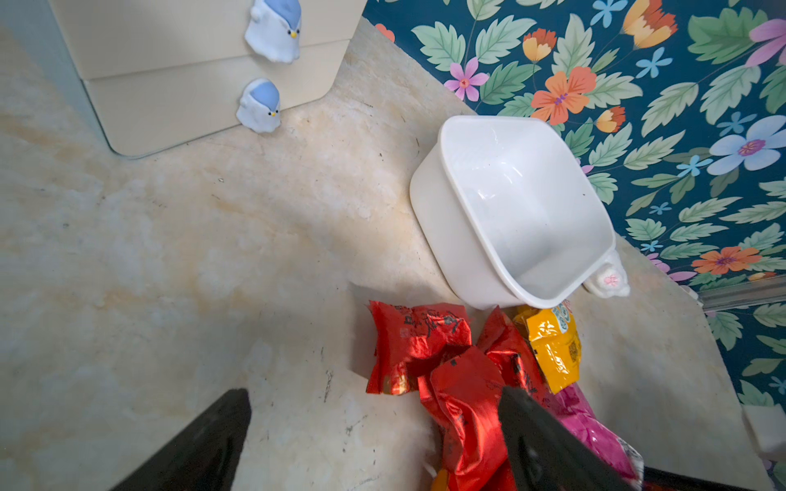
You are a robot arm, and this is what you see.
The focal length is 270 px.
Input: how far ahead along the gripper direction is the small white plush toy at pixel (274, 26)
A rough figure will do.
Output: 11 centimetres
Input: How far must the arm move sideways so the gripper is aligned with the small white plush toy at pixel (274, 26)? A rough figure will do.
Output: 6 centimetres to the left
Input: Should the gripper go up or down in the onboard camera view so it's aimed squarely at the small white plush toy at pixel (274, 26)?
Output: up
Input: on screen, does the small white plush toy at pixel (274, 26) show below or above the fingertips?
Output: above
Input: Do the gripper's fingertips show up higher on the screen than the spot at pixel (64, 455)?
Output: yes
